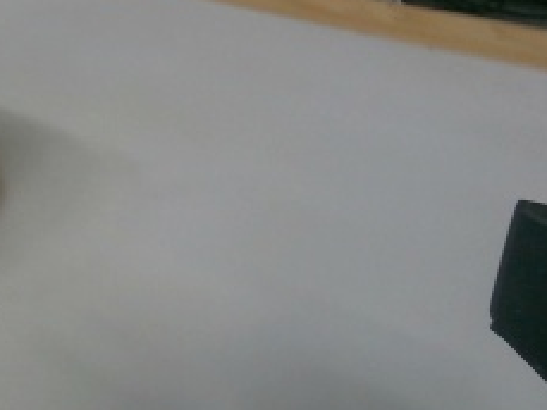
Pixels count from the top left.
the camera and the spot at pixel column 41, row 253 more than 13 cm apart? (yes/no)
Yes.
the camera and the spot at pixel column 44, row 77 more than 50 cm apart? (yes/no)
No.
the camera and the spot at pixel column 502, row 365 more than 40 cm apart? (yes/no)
No.
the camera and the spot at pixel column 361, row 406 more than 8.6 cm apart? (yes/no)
Yes.
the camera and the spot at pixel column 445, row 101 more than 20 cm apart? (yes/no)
Yes.
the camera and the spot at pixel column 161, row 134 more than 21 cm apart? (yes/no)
Yes.
